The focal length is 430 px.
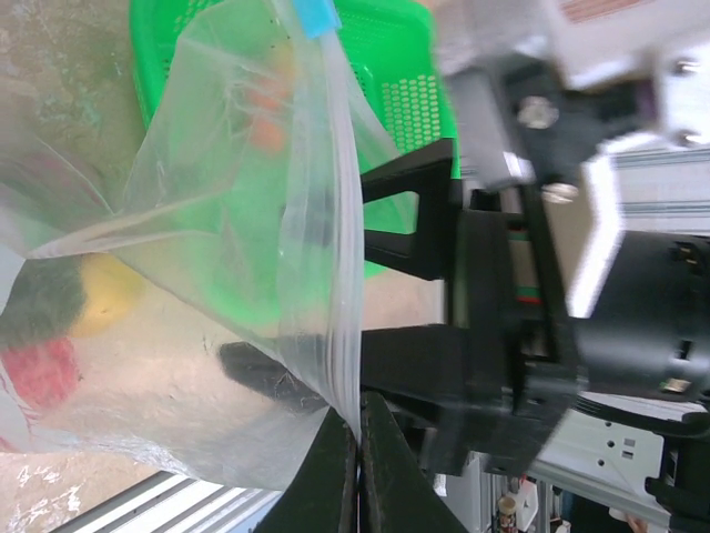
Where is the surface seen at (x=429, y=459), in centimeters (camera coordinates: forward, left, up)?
(13.4, -2.5, -6.1)

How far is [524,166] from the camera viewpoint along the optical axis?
95 millimetres

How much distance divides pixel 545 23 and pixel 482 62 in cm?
1.3

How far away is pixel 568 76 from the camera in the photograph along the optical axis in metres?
0.078

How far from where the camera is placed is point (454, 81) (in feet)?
0.300

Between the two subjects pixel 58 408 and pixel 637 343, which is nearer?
pixel 637 343

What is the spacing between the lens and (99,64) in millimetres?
324

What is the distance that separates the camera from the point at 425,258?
0.605 feet

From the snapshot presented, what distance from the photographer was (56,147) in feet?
1.007

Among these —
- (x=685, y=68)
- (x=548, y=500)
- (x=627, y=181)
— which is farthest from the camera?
(x=548, y=500)

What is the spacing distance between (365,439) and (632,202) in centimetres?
71.6

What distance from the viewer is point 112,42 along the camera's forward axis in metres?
0.330

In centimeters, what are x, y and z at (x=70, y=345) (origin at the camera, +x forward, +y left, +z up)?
(30.8, 20.1, -5.9)

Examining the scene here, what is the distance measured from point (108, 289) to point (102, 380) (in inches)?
2.84

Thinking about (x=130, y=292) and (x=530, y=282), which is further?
(x=130, y=292)

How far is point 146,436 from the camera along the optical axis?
361 mm

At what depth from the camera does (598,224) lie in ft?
0.328

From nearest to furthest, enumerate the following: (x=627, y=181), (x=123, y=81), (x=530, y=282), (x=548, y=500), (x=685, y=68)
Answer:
1. (x=685, y=68)
2. (x=530, y=282)
3. (x=123, y=81)
4. (x=627, y=181)
5. (x=548, y=500)

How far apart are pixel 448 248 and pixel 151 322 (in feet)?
0.891

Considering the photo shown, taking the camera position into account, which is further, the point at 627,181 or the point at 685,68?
the point at 627,181

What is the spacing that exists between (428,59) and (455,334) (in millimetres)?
468

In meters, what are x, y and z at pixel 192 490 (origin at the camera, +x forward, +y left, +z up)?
(0.406, 0.150, -0.214)
